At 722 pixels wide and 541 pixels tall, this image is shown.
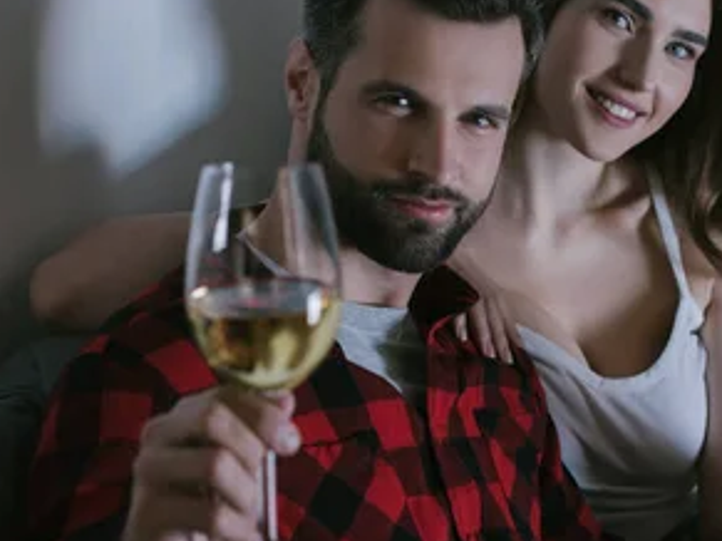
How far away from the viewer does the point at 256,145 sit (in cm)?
221

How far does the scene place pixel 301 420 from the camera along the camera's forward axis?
1.51 meters

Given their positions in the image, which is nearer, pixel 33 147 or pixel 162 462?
pixel 162 462

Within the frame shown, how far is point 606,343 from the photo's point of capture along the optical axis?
200cm

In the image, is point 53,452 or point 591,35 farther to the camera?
point 591,35

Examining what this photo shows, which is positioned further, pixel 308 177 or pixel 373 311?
pixel 373 311

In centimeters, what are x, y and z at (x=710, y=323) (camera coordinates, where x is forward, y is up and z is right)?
(202, -6, 37)

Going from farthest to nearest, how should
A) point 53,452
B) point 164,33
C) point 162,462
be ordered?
point 164,33 > point 53,452 > point 162,462

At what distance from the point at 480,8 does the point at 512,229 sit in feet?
1.66

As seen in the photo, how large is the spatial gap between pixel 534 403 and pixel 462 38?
0.39 metres

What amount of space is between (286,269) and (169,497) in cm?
14

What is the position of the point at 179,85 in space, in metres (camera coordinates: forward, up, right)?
(2.04, 0.20, -0.19)

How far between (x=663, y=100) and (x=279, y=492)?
2.54ft

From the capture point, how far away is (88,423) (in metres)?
1.41

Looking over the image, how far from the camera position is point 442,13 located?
1564mm

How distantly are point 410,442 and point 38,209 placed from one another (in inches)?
18.6

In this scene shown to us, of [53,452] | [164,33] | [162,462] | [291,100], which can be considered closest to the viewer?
[162,462]

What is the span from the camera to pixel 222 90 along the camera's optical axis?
2.13m

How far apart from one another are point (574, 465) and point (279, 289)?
95 centimetres

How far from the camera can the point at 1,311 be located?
1.79 metres

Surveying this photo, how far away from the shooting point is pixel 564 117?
2.02m

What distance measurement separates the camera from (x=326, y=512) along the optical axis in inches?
58.5

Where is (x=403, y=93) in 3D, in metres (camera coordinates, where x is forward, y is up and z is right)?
(1.55, 0.14, 0.03)
